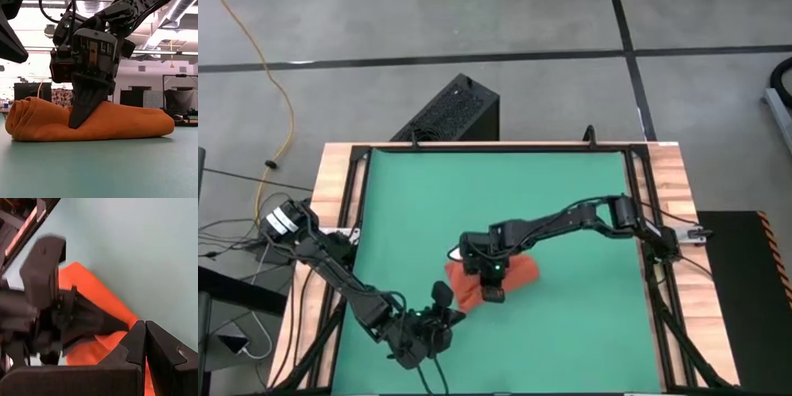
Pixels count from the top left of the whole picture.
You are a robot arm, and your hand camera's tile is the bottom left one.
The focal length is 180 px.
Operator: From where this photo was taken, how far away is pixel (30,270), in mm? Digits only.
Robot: 129
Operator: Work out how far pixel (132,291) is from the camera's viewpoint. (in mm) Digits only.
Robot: 254
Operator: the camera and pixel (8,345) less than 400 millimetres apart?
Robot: yes
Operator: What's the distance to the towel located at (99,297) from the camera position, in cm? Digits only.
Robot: 26.6
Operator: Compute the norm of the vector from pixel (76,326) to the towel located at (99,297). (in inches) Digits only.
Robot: 3.2
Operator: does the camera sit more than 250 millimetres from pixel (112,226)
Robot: yes
